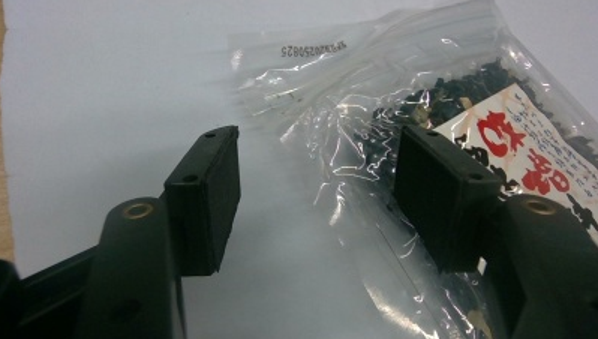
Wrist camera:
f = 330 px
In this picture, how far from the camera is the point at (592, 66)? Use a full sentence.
Looking through the camera, the point at (592, 66) is about 9.2 in away.
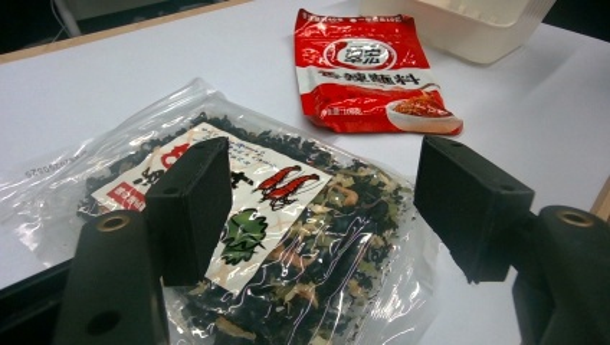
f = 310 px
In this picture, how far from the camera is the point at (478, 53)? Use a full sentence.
Looking through the camera, the point at (478, 53) is about 14.4 in away.
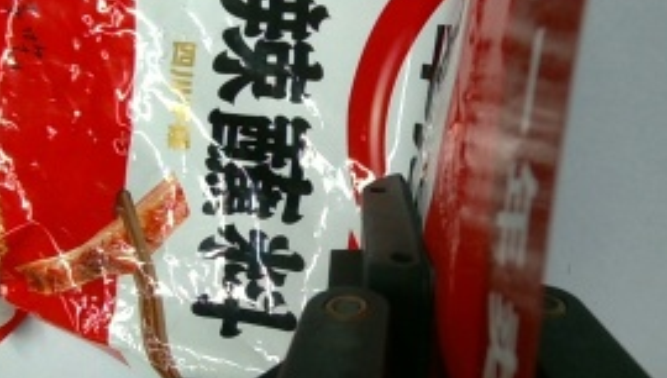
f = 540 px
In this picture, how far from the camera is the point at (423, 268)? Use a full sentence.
Looking through the camera, the point at (423, 268) is about 3.1 in away.
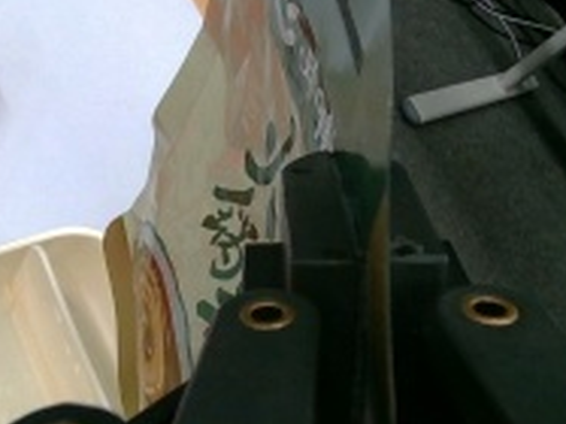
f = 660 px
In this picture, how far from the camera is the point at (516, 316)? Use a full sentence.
Looking through the camera, the point at (516, 316) is about 2.8 in away.
